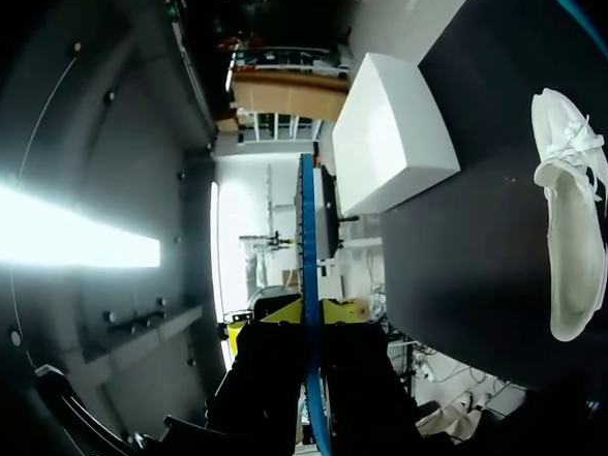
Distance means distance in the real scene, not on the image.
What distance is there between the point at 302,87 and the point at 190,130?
275.7 cm

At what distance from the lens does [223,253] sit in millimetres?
4392

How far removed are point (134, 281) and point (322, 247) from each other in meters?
2.93

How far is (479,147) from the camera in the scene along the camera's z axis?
27.7 centimetres

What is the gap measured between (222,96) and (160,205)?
8.966 feet

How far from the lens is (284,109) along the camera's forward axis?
321.0cm

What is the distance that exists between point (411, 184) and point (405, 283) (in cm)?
30.2

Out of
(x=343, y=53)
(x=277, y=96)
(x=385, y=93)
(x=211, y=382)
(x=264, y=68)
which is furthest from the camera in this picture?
(x=211, y=382)

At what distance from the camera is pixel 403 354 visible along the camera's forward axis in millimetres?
1548

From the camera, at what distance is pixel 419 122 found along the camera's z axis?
1.097 feet

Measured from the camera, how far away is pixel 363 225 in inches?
95.10

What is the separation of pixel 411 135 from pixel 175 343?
4.89 metres

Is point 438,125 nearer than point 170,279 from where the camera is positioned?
Yes

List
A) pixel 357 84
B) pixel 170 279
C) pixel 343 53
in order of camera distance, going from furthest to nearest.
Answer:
1. pixel 170 279
2. pixel 343 53
3. pixel 357 84

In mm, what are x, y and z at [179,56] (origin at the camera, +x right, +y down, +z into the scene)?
(-2066, -2740, 2281)

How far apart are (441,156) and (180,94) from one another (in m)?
4.28

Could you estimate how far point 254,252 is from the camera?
1578 mm

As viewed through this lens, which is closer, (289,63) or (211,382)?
(289,63)

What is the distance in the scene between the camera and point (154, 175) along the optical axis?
323.5 centimetres

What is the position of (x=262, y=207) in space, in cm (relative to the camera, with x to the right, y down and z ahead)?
(-88.3, -43.2, 453.9)

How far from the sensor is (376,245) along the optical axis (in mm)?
2362

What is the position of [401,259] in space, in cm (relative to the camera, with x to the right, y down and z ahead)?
(28.3, 9.2, 58.7)

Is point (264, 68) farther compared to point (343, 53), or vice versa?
point (264, 68)
